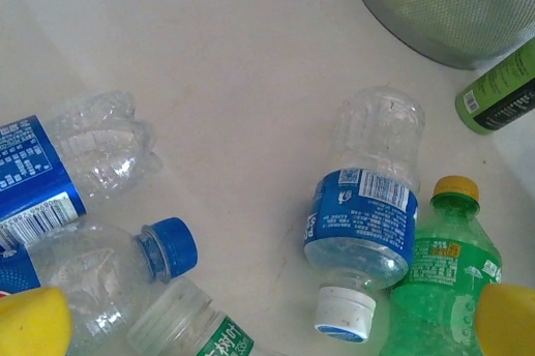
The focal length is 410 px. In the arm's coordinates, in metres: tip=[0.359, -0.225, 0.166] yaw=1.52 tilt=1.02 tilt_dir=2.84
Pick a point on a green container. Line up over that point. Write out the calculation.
Green container: at (523, 79)
Spot straight below the gripper: (183, 344)
Error right in the picture ~ 0.246 m
Error up in the picture ~ 0.197 m
Picture right, in the arm's axes = (cos(yaw), sin(yaw)) = (cos(1.52), sin(1.52)) = (0.051, 0.999)
Picture up, in the arm's axes = (-sin(yaw), cos(yaw)) = (-0.999, 0.051)
Move = error right * picture right + error up * picture up = 0.246 * (0.051, 0.999) + 0.197 * (-0.999, 0.051) = (-0.184, 0.256) m
Goal = tip + move = (0.359, -0.225) + (-0.184, 0.256) = (0.175, 0.031) m
Distance to move = sqrt((-0.184)**2 + 0.256**2) = 0.315 m
Lined up already (within 0.02 m)? 0.315 >= 0.02, so no
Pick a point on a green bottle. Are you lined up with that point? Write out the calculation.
Green bottle: at (440, 301)
Spot straight below the gripper: (183, 344)
Error right in the picture ~ 0.138 m
Error up in the picture ~ 0.025 m
Picture right, in the arm's axes = (cos(yaw), sin(yaw)) = (cos(1.52), sin(1.52)) = (0.051, 0.999)
Picture up, in the arm's axes = (-sin(yaw), cos(yaw)) = (-0.999, 0.051)
Move = error right * picture right + error up * picture up = 0.138 * (0.051, 0.999) + 0.025 * (-0.999, 0.051) = (-0.018, 0.139) m
Goal = tip + move = (0.359, -0.225) + (-0.018, 0.139) = (0.341, -0.086) m
Distance to move = sqrt((-0.018)**2 + 0.139**2) = 0.140 m
Lined up (within 0.02 m)? 0.140 >= 0.02, so no
